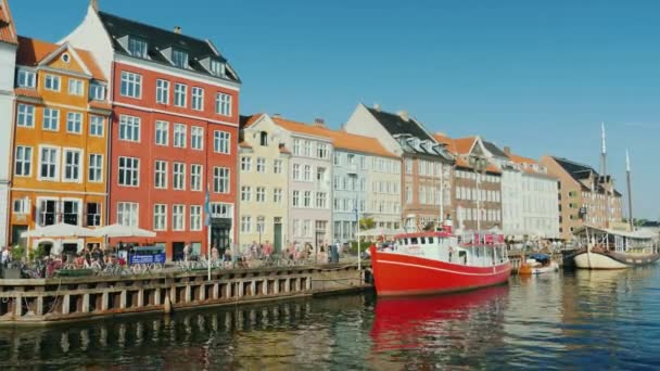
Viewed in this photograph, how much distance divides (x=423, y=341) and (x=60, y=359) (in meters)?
14.9

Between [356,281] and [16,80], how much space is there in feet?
93.2

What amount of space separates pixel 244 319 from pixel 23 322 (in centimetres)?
1097

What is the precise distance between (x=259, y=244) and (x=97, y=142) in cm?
1580

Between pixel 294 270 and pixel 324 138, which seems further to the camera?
pixel 324 138

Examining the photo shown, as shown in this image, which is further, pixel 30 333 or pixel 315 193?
pixel 315 193

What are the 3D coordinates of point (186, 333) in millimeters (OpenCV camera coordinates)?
(-6758, 6962, 29047)

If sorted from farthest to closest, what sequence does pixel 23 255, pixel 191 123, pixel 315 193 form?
pixel 315 193 > pixel 191 123 > pixel 23 255

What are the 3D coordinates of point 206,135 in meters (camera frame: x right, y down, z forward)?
(-10.86, -4.45, 54.50)

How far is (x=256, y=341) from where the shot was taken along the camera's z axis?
27297 mm

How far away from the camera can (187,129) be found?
2088 inches

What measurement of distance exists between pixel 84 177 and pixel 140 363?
26.4 metres

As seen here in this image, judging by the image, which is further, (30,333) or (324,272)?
(324,272)

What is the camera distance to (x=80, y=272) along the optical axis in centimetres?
3316

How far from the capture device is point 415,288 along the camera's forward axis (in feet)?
145

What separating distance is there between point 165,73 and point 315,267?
20.8 m

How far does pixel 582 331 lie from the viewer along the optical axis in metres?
29.6

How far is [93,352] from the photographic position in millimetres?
24484

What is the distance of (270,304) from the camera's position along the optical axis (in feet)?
133

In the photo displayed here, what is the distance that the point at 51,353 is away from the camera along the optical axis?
2425 cm

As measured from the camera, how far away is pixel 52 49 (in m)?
47.1

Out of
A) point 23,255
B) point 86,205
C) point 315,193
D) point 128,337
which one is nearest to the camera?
point 128,337

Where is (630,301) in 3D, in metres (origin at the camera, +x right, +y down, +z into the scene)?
(20.28, 7.81, 41.78)
